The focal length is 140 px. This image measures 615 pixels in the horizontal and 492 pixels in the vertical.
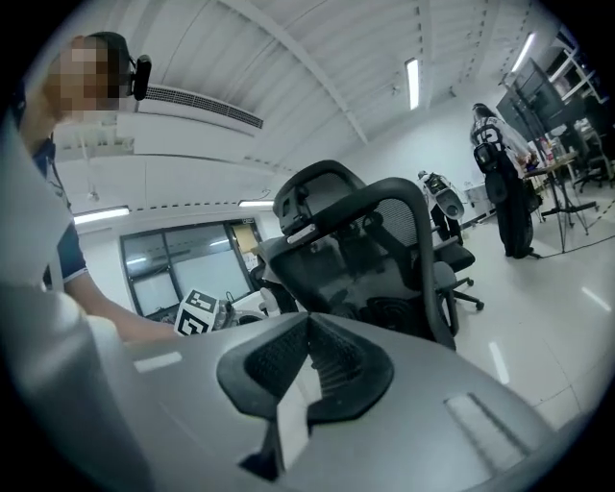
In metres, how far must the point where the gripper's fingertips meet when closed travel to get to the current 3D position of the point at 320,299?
0.385

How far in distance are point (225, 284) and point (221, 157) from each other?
109.38 inches

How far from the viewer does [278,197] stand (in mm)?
410

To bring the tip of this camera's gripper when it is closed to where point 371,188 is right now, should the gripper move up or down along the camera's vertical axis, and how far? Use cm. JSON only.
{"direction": "up", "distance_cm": 15.0}

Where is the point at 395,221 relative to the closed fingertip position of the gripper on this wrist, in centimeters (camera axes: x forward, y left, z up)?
(16.0, -17.5, 9.3)

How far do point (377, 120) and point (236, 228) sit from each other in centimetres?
437.3

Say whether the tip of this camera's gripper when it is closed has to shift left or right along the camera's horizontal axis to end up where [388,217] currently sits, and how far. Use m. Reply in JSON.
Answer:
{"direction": "right", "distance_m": 0.161}

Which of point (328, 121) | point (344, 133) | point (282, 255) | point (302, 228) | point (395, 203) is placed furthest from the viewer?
point (344, 133)

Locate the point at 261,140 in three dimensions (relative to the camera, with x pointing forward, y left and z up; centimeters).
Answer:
(203.3, 81.2, 164.8)

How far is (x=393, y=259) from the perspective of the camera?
0.304 meters

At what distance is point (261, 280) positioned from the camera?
1.029 metres

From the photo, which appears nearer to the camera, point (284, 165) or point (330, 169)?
point (330, 169)

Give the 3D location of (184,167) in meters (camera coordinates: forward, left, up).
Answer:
(1.686, 1.967, 1.146)

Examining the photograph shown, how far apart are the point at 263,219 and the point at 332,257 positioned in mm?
4296

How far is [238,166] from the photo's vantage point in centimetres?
213.1

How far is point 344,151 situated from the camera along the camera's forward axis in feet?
10.684

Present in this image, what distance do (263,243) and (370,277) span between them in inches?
33.57

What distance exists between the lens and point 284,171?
10.161 feet

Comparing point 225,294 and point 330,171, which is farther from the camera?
point 225,294

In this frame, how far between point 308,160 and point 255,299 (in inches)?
127.57

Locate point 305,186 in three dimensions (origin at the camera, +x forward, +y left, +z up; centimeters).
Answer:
(36.4, 1.6, 14.2)

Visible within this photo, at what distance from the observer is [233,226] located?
3.771 metres

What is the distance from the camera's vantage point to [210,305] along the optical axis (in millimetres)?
223

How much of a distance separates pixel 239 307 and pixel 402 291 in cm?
265.4

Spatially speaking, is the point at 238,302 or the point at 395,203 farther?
the point at 238,302

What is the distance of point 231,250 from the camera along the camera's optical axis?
355.9 centimetres

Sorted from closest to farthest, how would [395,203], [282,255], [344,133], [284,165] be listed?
[395,203], [282,255], [344,133], [284,165]
